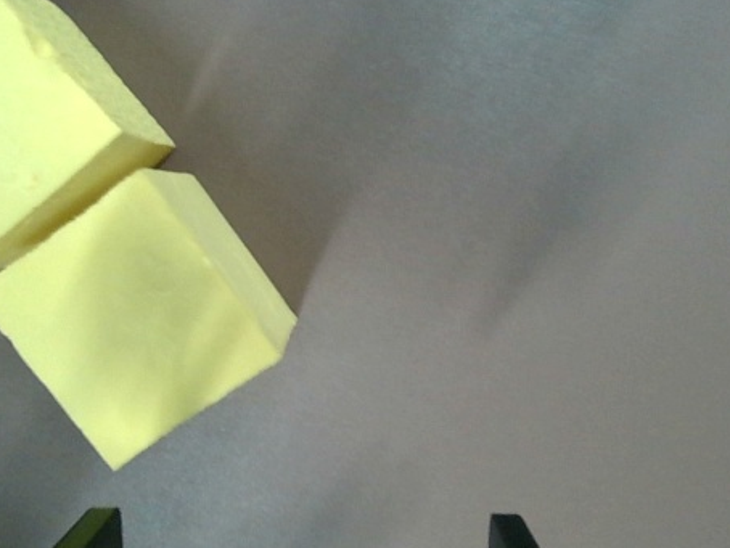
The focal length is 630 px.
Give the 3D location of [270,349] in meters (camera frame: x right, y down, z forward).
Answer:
(-0.026, 0.021, 0.170)

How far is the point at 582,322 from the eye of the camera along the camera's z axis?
236 mm

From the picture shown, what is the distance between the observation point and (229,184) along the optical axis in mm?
223

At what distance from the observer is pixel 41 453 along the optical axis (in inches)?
9.14

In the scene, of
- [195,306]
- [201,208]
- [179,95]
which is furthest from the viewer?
[179,95]

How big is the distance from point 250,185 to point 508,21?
10.6 centimetres

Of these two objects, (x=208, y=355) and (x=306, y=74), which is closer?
(x=208, y=355)

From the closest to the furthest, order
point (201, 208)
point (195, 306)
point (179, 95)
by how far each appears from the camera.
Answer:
point (195, 306) < point (201, 208) < point (179, 95)

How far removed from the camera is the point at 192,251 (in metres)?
0.166

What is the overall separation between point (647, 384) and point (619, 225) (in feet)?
0.206

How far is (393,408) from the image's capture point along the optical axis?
9.30 inches

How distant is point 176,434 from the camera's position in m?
0.234

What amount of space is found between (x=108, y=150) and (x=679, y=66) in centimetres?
19.3

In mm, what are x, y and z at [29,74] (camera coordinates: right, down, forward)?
(-86, -51, 159)

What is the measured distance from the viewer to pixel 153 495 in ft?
0.776

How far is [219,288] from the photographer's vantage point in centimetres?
16.7

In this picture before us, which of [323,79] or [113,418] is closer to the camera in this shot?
[113,418]

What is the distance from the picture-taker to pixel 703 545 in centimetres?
25.1

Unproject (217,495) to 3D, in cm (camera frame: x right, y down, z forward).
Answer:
(-5.8, 8.7, 23.8)

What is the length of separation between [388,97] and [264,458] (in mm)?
142

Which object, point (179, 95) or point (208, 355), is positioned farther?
point (179, 95)

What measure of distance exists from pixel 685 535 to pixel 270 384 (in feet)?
0.587

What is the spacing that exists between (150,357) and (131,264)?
26 mm
